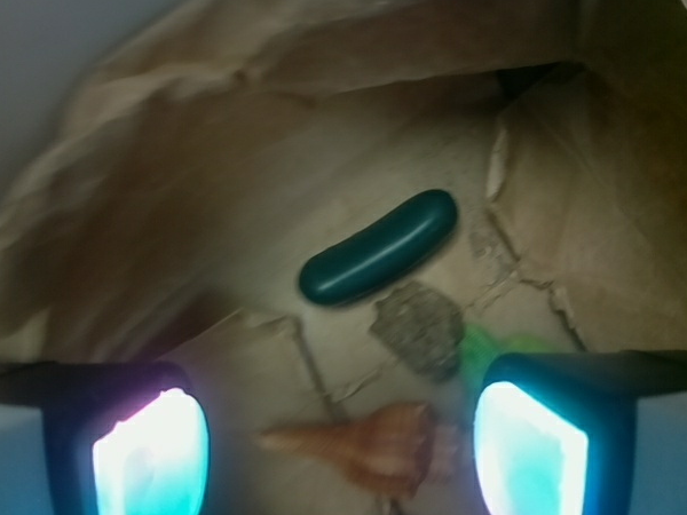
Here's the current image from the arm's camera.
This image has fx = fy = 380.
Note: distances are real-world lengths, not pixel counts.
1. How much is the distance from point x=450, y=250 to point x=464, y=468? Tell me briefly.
Best guess: 3.5 in.
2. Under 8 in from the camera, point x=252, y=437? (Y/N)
Y
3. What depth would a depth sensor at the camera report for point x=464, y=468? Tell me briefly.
5.7 in from the camera.
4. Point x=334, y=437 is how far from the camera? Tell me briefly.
5.4 in.
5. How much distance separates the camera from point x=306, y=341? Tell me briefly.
Maybe 6.4 in.
